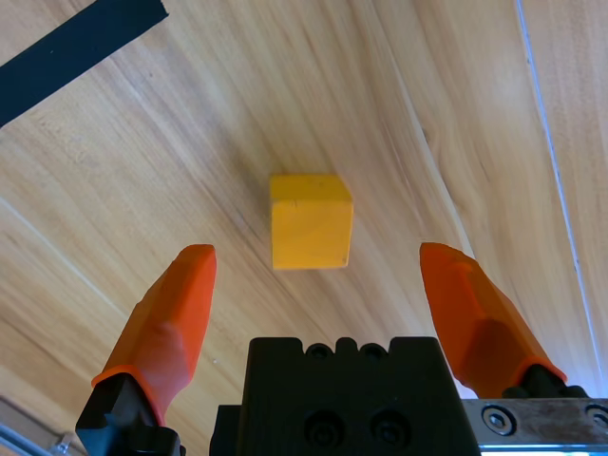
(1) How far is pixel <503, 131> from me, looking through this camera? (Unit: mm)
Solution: Approximately 217 mm.
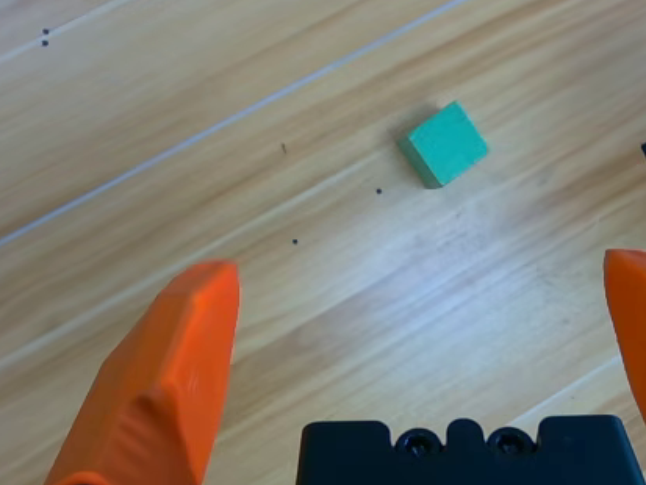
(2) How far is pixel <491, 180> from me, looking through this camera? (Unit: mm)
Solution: Approximately 429 mm.
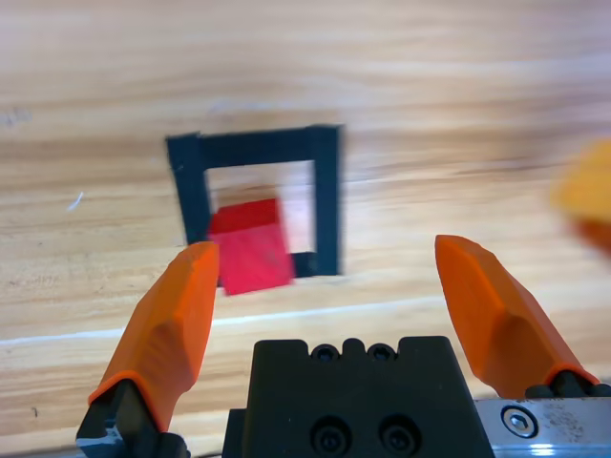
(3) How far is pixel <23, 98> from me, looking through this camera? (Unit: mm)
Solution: Approximately 196 mm.
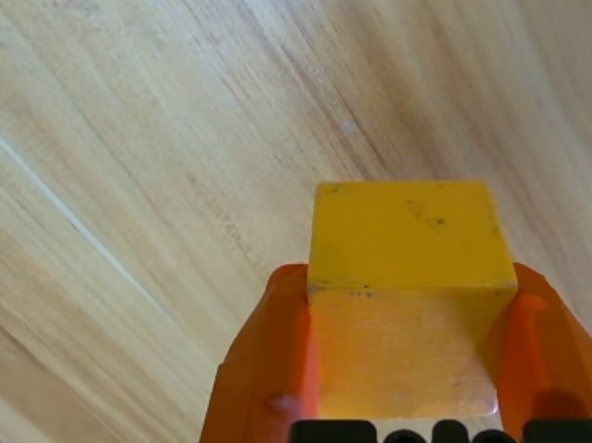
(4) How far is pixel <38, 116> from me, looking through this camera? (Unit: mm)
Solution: Approximately 210 mm.
